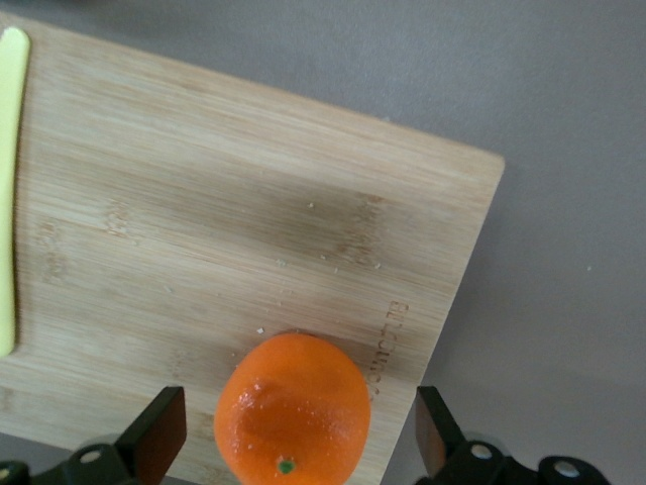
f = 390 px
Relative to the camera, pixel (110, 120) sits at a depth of 19 centimetres.
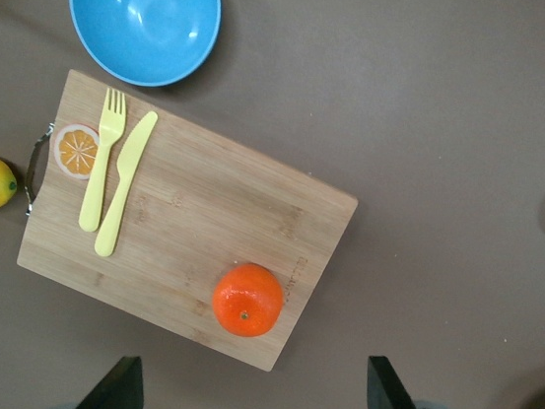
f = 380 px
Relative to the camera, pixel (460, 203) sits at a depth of 41 centimetres.
